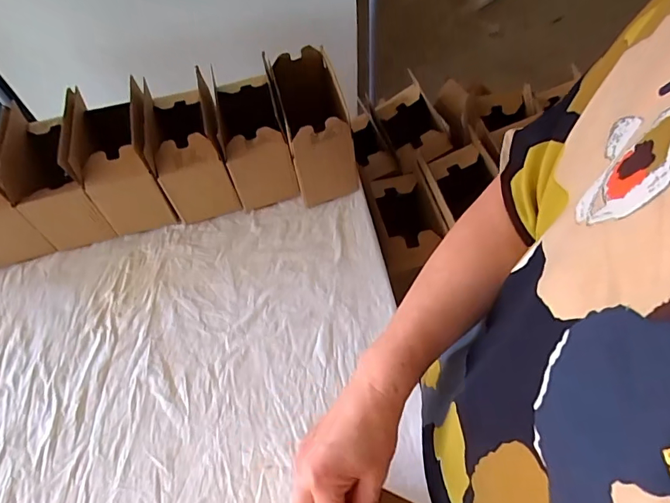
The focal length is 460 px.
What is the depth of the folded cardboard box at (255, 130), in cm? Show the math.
Opposite edges: (213, 67), (251, 210)
Real size ≈ 27.2 cm
Apparent size = sqrt((251 - 213)^2 + (210 - 67)^2) = 148 px
Depth = focal length * real size / apparent size = 460 * 27.2 / 148 = 84.5 cm
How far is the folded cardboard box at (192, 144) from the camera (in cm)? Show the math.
Opposite edges: (145, 79), (183, 221)
Real size ≈ 26.6 cm
Apparent size = sqrt((183 - 145)^2 + (221 - 79)^2) = 147 px
Depth = focal length * real size / apparent size = 460 * 26.6 / 147 = 83.2 cm
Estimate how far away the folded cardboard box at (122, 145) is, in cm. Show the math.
Opposite edges: (76, 87), (118, 235)
Real size ≈ 27.2 cm
Apparent size = sqrt((118 - 76)^2 + (235 - 87)^2) = 154 px
Depth = focal length * real size / apparent size = 460 * 27.2 / 154 = 81.2 cm
